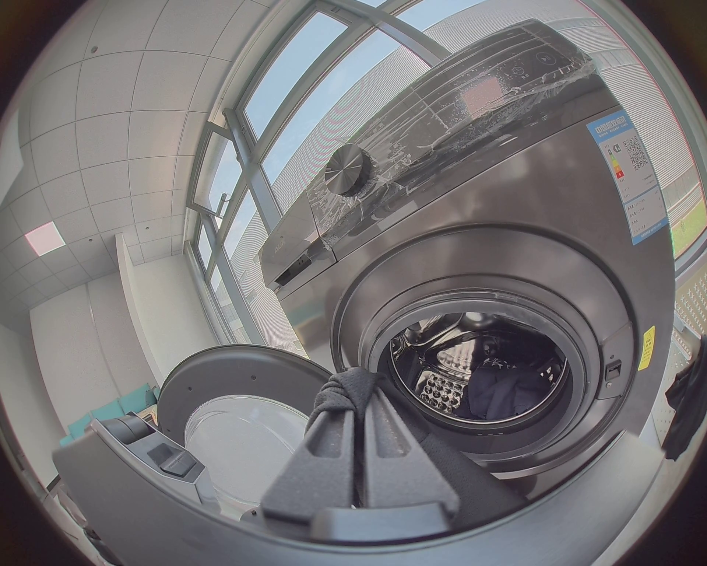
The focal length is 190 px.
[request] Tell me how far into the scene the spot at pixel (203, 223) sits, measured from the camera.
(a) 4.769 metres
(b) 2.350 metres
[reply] (b) 2.350 metres
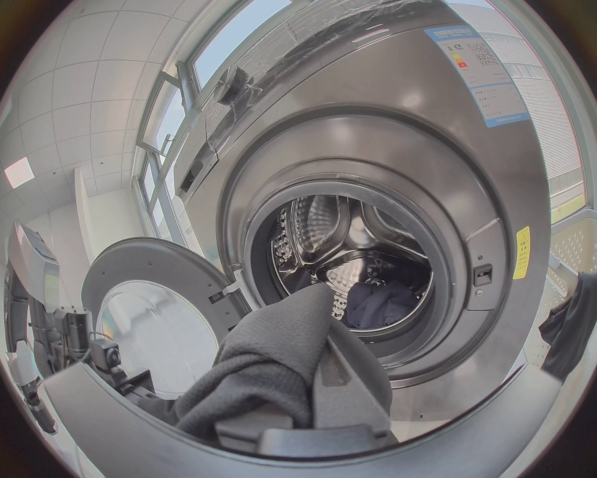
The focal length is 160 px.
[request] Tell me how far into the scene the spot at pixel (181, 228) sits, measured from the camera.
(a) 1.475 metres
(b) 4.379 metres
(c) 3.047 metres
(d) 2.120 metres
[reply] (d) 2.120 metres
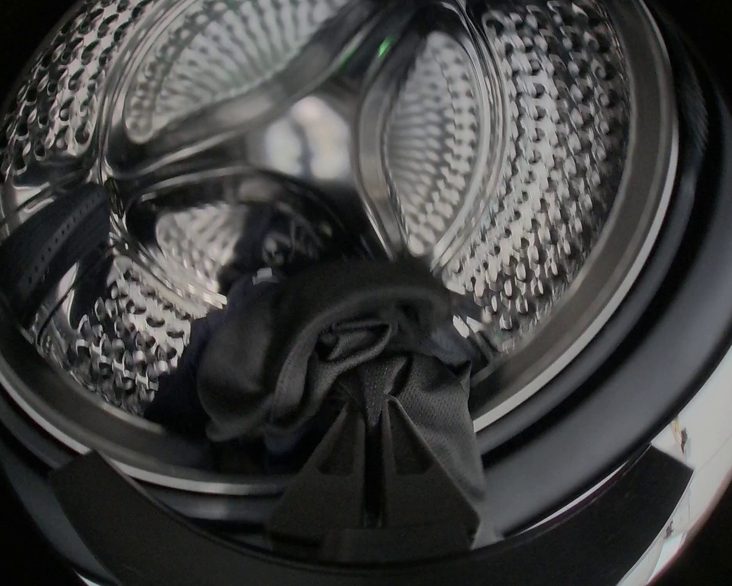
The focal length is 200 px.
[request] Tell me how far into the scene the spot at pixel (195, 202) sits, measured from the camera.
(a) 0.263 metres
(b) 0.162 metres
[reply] (b) 0.162 metres
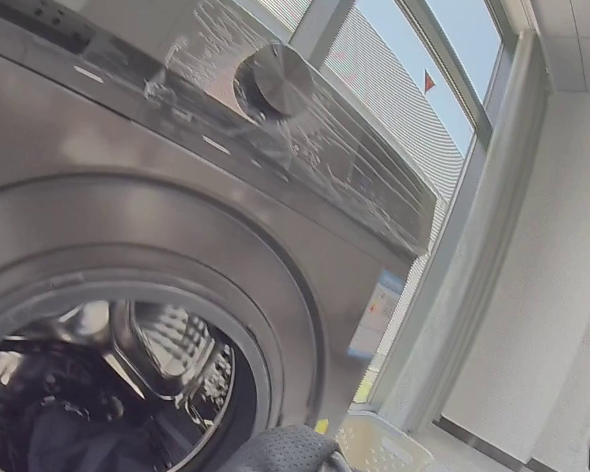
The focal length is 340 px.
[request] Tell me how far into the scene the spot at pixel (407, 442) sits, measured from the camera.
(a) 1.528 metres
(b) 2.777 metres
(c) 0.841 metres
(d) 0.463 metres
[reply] (c) 0.841 metres
